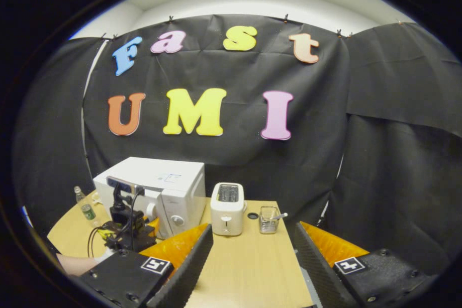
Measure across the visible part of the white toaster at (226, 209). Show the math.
True span ≈ 12.6 cm
Endpoints: (210, 209), (245, 209)
Span in pixels = 245 - 210 = 35 px
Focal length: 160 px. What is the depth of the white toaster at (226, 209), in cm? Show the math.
Distance = focal length * true span / span in pixels = 160 * 12.6 / 35 = 57.6 cm
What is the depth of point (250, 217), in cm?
71.0
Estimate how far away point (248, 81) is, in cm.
78.8
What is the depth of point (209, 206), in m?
0.770
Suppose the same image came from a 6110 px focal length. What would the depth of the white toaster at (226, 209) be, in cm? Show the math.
Distance = focal length * true span / span in pixels = 6110 * 12.6 / 35 = 2199.6 cm
